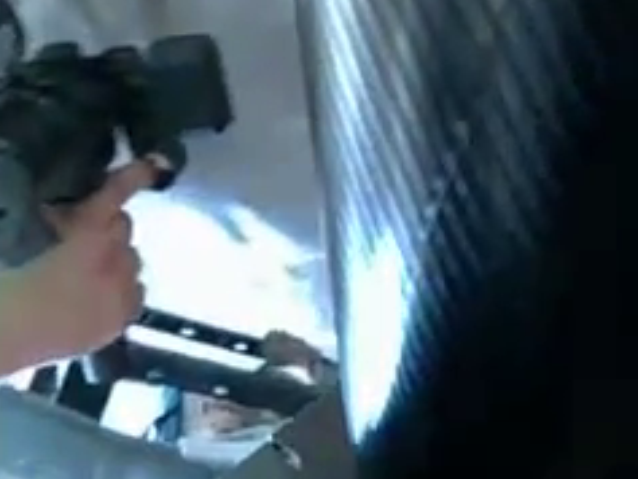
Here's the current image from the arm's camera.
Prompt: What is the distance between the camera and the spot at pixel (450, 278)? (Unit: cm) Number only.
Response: 5.4

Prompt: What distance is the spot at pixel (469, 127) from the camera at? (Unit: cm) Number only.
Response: 4.9

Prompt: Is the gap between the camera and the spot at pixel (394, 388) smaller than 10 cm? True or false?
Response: True.

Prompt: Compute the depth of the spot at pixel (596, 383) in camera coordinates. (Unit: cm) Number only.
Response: 5.3

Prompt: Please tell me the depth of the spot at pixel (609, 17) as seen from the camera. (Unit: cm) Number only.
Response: 4.3

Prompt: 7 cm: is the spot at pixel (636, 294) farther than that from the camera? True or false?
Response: False.

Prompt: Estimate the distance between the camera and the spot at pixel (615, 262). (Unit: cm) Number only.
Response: 4.9

